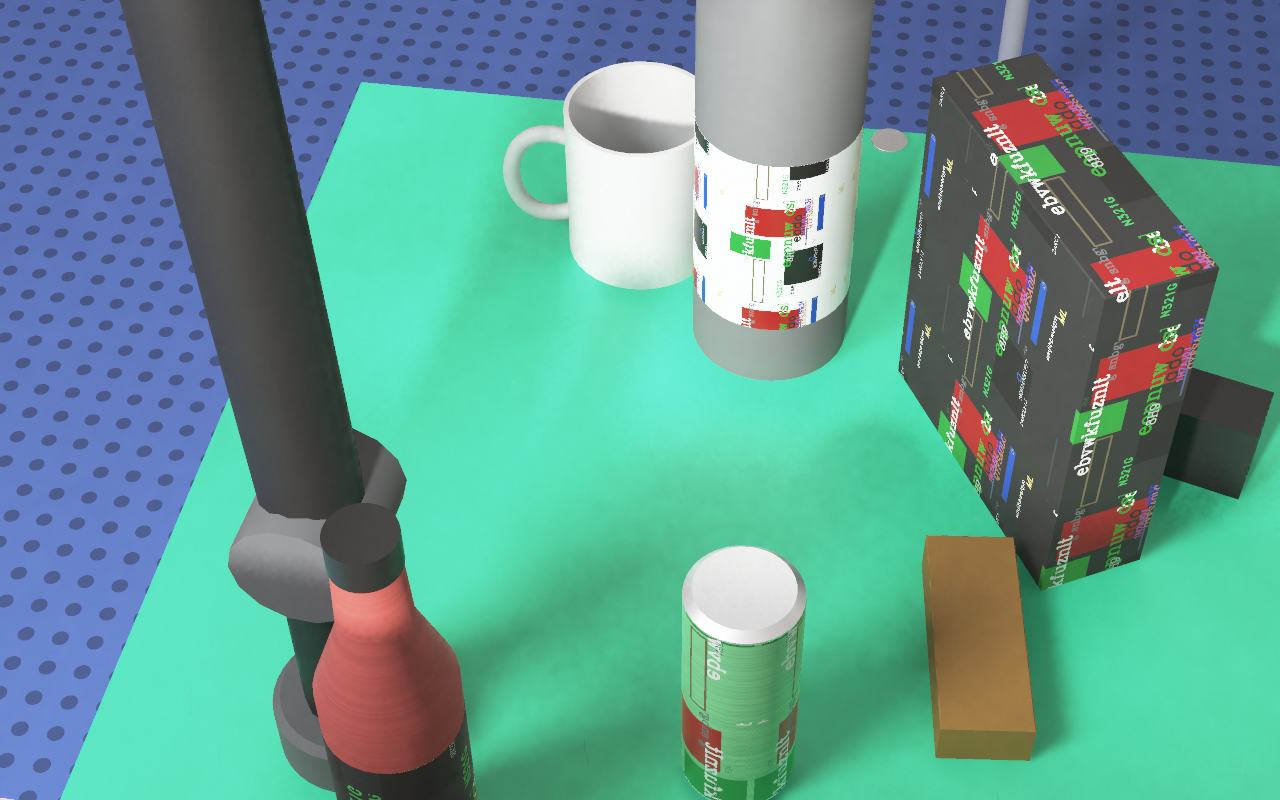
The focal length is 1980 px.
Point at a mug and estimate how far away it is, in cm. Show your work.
Location: (621, 190)
Edges: (597, 279), (599, 69)
Apparent size = √((599 - 597)² + (279 - 69)²) = 210 px
Physical size ≈ 12.2 cm
Distance from the camera = focal length · physical size / apparent size = 1980 · 12.2 / 210 = 115.0 cm
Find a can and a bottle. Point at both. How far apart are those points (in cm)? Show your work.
Can: pixel (741, 672), depth ≈ 83.8 cm
Bottle: pixel (386, 673), depth ≈ 76.8 cm
Difference in the image plane ≈ 14.2 cm
Depth difference = 83.8 - 76.8 = 7.0 cm
Distance = √(difference in the image plane² + depth difference²) = √(14.2² + 7.0²) = 15.8 cm
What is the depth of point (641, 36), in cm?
278.3
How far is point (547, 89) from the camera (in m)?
2.703
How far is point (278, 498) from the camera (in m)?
0.795
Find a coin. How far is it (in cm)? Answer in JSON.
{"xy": [889, 141], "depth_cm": 124.8}
